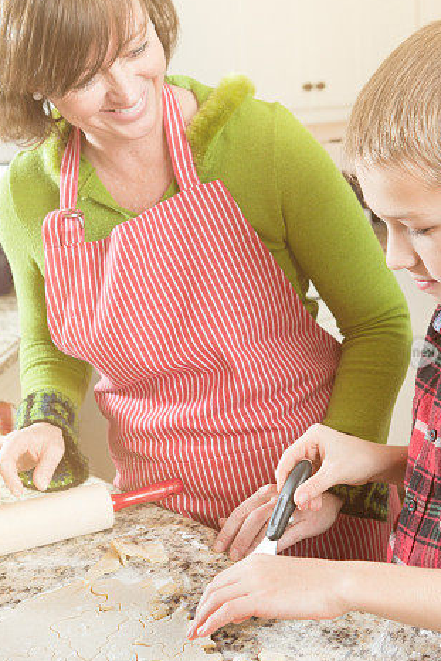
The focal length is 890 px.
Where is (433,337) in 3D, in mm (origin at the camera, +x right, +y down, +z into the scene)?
(211, 7, 872)

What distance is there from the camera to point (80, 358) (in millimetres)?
1237

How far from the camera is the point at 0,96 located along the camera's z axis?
105 centimetres

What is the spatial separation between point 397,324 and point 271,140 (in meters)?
0.29

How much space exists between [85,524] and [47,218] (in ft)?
1.39

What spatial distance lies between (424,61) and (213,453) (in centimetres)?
59

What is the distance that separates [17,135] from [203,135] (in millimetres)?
235

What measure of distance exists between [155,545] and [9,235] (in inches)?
21.4

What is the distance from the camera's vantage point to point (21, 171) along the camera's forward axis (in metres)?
1.23

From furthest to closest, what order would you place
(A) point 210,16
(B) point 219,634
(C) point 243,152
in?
1. (A) point 210,16
2. (C) point 243,152
3. (B) point 219,634

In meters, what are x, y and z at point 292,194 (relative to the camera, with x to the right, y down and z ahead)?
(0.09, -0.17, 1.10)

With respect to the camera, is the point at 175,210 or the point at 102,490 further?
the point at 175,210

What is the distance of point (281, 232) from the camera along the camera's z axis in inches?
44.9

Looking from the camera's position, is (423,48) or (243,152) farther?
(243,152)

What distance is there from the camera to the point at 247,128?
44.0 inches

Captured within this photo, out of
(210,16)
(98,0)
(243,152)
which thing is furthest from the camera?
(210,16)

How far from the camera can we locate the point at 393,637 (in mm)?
684

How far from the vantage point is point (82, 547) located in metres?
0.91

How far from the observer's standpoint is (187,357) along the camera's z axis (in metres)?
1.14

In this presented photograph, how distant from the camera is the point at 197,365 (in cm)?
115

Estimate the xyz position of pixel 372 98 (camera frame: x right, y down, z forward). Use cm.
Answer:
(13, -20, 76)

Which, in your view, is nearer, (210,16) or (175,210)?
(175,210)

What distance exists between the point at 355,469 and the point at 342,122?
2275mm
